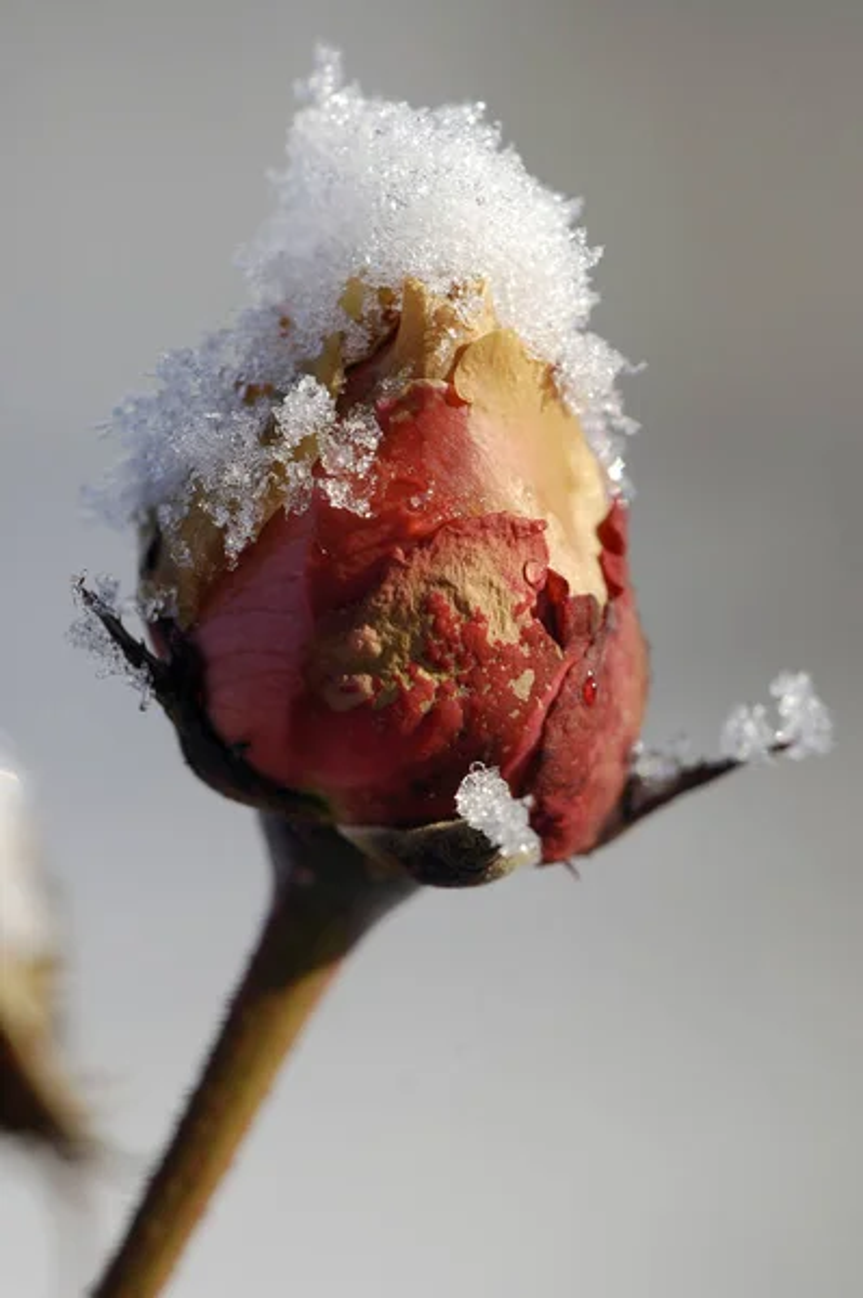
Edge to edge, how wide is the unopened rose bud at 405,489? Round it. 0.02 m
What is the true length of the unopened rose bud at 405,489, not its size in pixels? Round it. 0.03 m
